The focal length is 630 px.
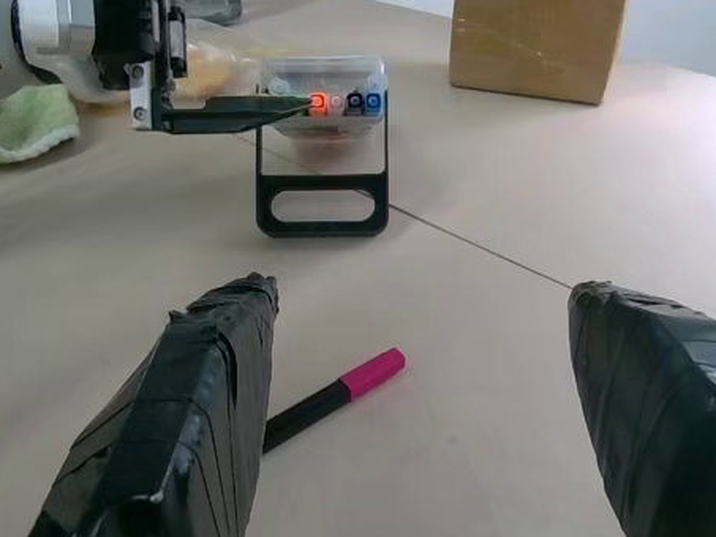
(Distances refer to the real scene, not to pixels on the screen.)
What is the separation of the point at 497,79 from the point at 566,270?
260 mm

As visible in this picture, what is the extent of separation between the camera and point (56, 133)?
0.441m

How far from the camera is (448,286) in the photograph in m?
0.317

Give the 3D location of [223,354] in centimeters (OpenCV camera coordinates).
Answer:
(-1.6, 1.0, 7.2)

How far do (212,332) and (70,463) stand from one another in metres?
0.021

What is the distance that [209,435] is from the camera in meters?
0.064

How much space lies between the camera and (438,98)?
20.59 inches

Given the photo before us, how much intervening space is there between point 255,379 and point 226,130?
262 mm

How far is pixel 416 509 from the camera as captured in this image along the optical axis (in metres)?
0.216

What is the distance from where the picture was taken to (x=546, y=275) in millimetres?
323

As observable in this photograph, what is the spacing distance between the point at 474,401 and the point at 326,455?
0.065 metres

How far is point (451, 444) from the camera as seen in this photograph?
23.9 cm

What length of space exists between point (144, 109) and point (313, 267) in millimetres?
115

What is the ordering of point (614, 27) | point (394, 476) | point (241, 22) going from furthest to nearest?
point (241, 22) → point (614, 27) → point (394, 476)

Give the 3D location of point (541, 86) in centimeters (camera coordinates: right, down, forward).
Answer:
(15.5, -15.5, 52.2)

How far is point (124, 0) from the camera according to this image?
277 millimetres

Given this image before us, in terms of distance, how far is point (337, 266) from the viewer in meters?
0.330

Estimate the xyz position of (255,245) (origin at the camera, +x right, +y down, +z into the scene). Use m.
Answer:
(-0.057, -0.013, 0.344)

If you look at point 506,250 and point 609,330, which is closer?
point 609,330

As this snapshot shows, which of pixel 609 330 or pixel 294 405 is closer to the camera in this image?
pixel 609 330

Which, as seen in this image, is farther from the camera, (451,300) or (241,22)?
(241,22)

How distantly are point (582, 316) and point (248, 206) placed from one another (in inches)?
11.85

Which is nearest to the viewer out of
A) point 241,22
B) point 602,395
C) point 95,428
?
point 95,428
